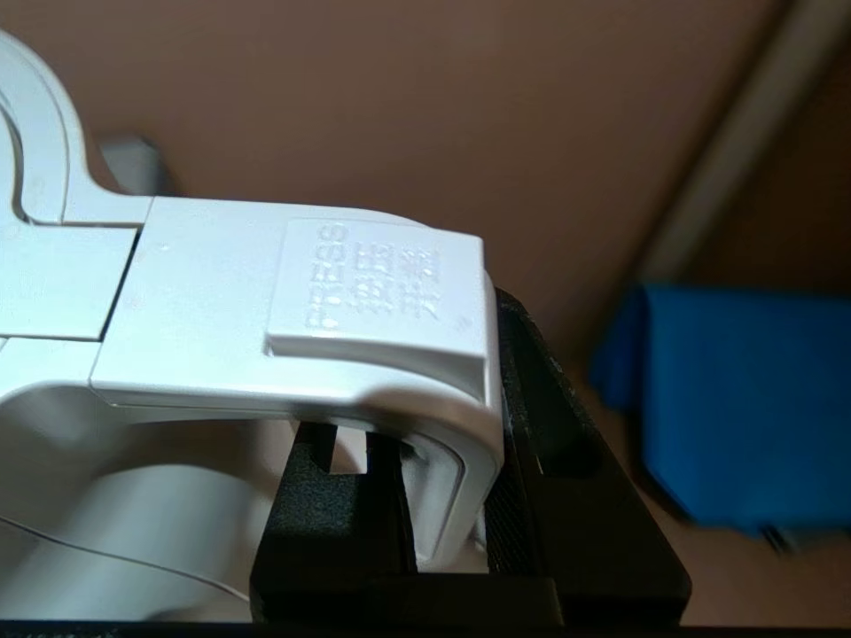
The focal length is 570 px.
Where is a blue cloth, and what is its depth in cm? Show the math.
Location: (760, 379)
Opposite edges: (742, 528), (756, 293)
Size in pixels = √((756 − 742)² + (528 − 293)²) = 235 px
Real size ≈ 23.1 cm
Depth = focal length × real size / size in pixels = 570 × 23.1 / 235 = 56.0 cm
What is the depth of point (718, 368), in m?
0.553
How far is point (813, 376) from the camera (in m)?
0.559
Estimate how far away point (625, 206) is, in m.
0.549
